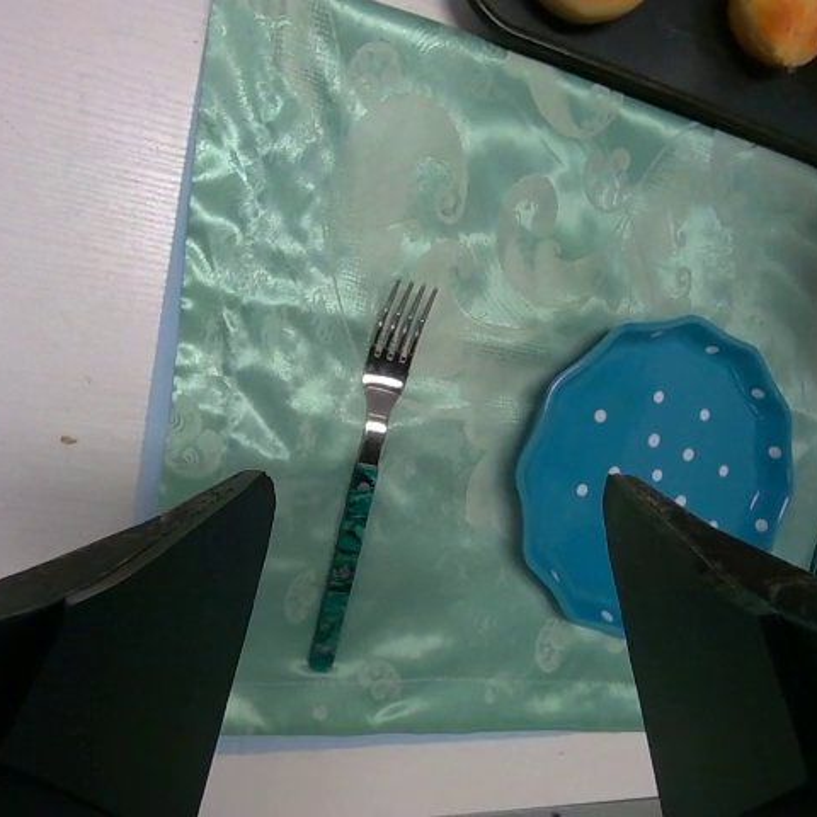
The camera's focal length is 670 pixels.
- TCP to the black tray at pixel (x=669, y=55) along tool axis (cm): 33
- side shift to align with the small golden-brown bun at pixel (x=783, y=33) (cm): right: 19
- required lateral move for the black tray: right
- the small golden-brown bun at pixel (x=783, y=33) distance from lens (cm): 38
